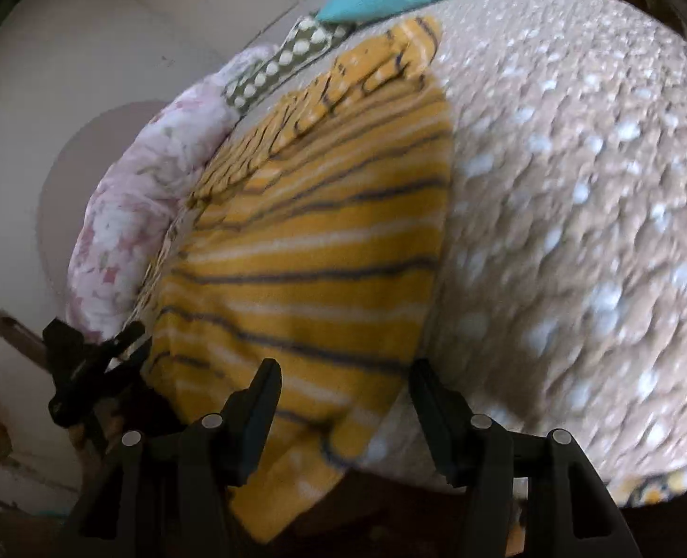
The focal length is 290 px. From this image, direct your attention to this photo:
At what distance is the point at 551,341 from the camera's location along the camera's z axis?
0.085 metres

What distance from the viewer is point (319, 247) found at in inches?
6.69

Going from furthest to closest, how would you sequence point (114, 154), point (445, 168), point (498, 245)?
point (114, 154), point (445, 168), point (498, 245)

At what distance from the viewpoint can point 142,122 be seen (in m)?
1.260

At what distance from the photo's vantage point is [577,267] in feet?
0.278

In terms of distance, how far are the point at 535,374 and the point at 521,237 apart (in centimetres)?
5.7

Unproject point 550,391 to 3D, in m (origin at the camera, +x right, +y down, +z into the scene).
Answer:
(0.075, 0.040, 0.079)

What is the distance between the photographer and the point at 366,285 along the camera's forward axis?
0.142m

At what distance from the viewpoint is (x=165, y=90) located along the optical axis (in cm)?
137.6

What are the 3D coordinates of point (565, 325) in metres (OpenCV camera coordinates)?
(0.082, 0.016, 0.082)

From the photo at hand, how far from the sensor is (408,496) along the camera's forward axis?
3.81 inches

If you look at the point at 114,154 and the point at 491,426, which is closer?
the point at 491,426

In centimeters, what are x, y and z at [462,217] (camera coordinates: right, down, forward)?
(5.6, -2.9, 12.7)

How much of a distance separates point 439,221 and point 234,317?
15.2 cm

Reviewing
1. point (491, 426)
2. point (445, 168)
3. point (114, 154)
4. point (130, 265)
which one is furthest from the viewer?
point (114, 154)

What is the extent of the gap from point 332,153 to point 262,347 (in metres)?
0.156

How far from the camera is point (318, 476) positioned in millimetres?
114

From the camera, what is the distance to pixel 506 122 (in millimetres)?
128

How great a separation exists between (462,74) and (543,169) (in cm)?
12.9

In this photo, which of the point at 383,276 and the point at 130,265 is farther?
the point at 130,265

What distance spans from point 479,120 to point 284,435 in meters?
0.214

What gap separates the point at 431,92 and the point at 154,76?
216.7 centimetres

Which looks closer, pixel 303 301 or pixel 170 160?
pixel 303 301
